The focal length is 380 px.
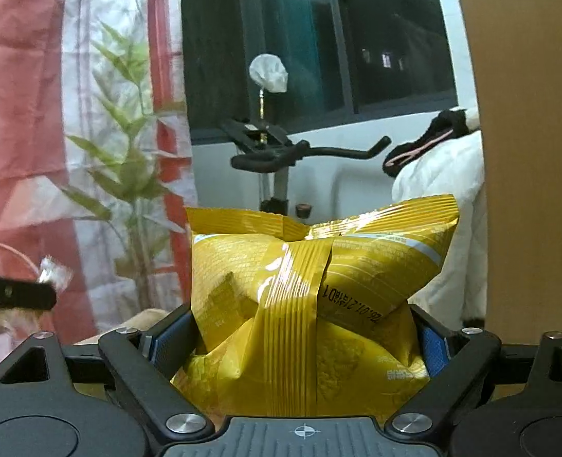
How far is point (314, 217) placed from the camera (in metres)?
1.528

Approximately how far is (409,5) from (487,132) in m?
1.007

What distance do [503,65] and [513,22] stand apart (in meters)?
0.062

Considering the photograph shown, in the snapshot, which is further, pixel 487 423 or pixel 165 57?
pixel 165 57

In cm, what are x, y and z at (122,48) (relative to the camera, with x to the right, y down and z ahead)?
(-46.3, -51.3, 96.0)

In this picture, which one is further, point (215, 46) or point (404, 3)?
point (215, 46)

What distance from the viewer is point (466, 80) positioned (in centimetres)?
96.6

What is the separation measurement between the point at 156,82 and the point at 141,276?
0.562 metres

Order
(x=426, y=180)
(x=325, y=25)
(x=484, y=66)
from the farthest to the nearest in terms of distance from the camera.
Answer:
1. (x=325, y=25)
2. (x=426, y=180)
3. (x=484, y=66)

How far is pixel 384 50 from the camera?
130.3cm

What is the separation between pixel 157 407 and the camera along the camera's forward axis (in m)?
0.062

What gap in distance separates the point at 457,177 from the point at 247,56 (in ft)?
4.626

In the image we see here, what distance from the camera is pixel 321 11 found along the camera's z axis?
4.926ft

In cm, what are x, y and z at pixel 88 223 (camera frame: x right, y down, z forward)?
(-51.4, -1.3, 94.5)

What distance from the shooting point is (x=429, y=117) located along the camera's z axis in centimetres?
108.5

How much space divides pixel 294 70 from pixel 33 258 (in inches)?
52.74

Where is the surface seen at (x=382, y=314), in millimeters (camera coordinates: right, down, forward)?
(30, 25, 109)

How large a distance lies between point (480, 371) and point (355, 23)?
1.575 metres

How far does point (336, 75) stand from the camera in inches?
59.20

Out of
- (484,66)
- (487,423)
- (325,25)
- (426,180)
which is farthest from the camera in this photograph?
(325,25)

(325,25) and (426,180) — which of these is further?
(325,25)

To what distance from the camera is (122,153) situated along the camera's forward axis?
0.993m

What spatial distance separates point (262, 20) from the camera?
68.25 inches
